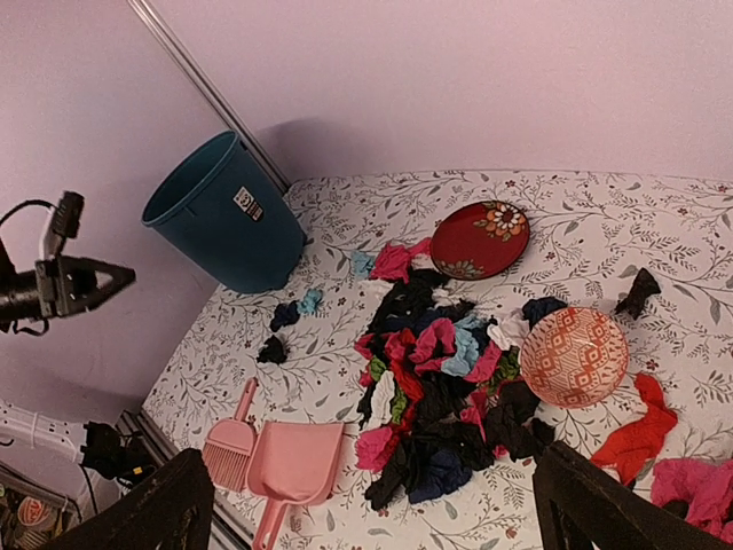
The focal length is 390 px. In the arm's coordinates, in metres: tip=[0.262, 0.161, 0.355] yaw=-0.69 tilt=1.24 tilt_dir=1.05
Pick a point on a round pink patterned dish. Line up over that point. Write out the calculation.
Round pink patterned dish: pixel (576, 348)
Where the gripper would land: (526, 531)
Error right in the picture ≈ 0.100 m
Error up in the picture ≈ 0.185 m
Picture right, in the arm's axes = (cos(yaw), sin(yaw)) = (cos(-0.69), sin(-0.69)) = (0.771, -0.637)
Picture up, in the arm's axes = (-sin(yaw), cos(yaw)) = (0.637, 0.771)
Move = error right × picture right + error up × picture up = 0.100 × (0.771, -0.637) + 0.185 × (0.637, 0.771) = (0.195, 0.079) m
Target = tip + move = (0.262, 0.161) + (0.195, 0.079) = (0.457, 0.240) m
Length of the move = √(0.195² + 0.079²) = 0.210 m
Lined up before moving (within 0.02 m)? 0.210 ≥ 0.02, so no
